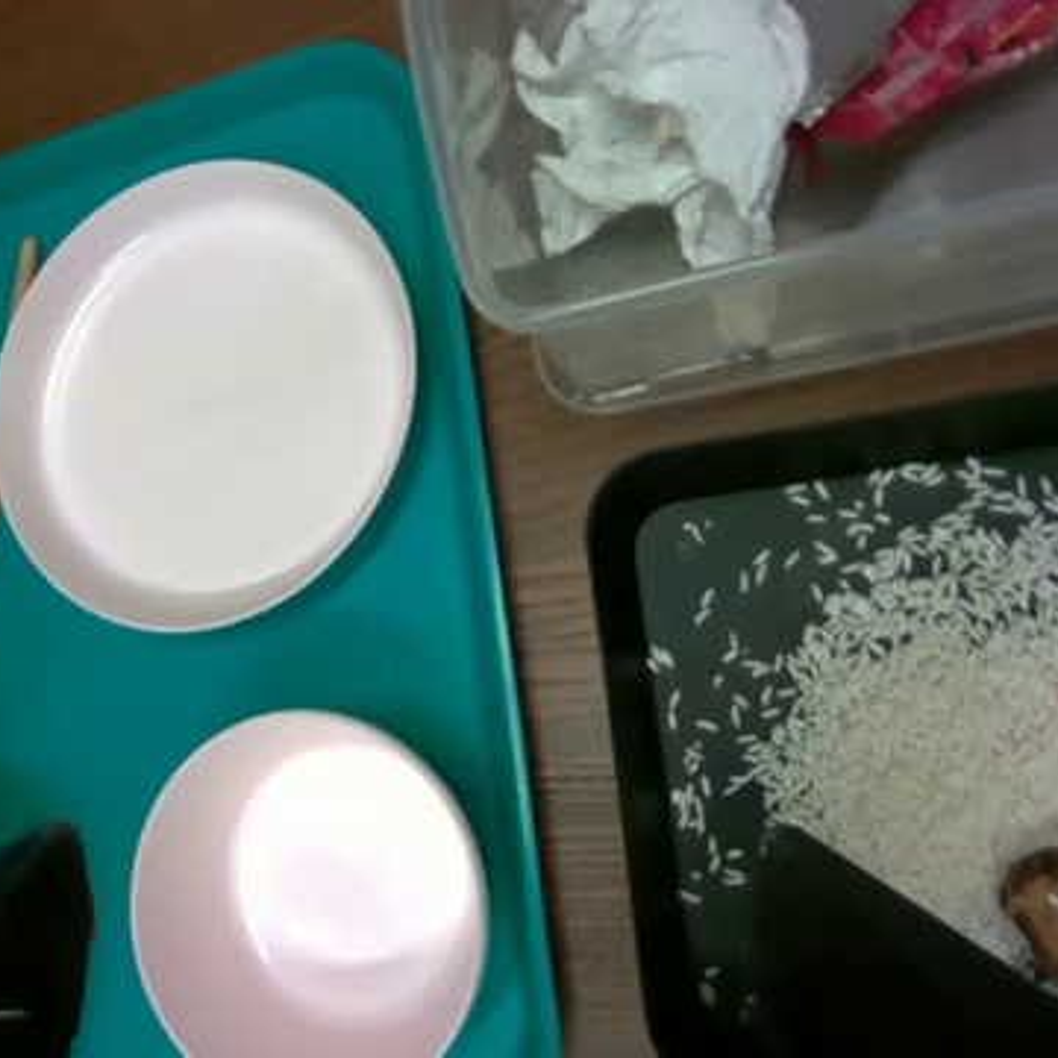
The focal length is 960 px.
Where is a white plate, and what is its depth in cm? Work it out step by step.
Pixel: (204, 392)
Opposite edges: (202, 166), (202, 627)
Span in pixels = 627 − 166 = 461 px
Actual span ≈ 18.3 cm
Depth = focal length × actual span / span in pixels = 960 × 18.3 / 461 = 38.1 cm
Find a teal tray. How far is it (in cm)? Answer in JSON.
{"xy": [101, 695], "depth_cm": 38.5}
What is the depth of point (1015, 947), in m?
0.270
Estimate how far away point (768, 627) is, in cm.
30.6
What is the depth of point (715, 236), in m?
0.307
